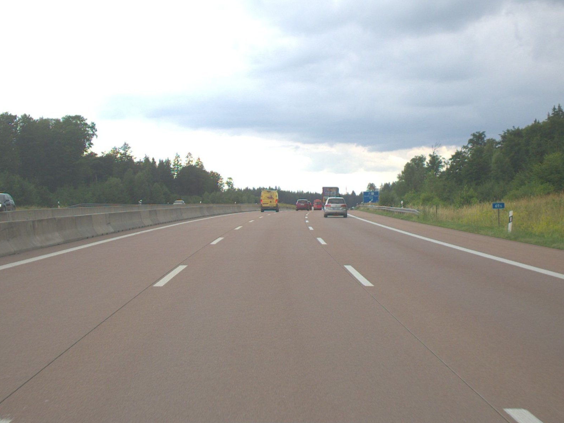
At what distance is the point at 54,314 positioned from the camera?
15182 mm

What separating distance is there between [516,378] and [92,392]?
354 centimetres

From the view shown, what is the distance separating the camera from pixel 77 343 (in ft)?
40.1

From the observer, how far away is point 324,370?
34.5 feet

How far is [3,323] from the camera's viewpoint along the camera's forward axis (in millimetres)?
14134

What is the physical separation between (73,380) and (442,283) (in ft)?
38.8

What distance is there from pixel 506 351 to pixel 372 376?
2.23 meters

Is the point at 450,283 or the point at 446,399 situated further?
the point at 450,283

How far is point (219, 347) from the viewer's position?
12016mm

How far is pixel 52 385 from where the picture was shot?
9.62 m

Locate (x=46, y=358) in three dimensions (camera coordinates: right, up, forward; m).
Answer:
(-2.16, -1.34, 11.13)

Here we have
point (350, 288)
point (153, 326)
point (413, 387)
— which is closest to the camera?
point (413, 387)

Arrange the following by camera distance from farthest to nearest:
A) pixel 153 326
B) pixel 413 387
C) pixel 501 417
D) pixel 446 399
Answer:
pixel 153 326 > pixel 413 387 > pixel 446 399 > pixel 501 417

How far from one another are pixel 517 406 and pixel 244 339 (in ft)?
14.3

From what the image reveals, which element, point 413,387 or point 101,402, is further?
point 413,387

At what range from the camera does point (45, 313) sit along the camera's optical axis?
15.3 metres

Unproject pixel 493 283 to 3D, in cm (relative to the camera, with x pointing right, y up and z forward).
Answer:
(363, -124, 2083)

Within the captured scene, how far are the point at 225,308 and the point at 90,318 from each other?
7.20 ft

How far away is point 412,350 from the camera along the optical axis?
11945mm

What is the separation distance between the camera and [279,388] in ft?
31.3

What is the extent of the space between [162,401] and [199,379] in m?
1.05

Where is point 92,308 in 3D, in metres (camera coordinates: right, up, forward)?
(-2.51, -1.28, 16.08)
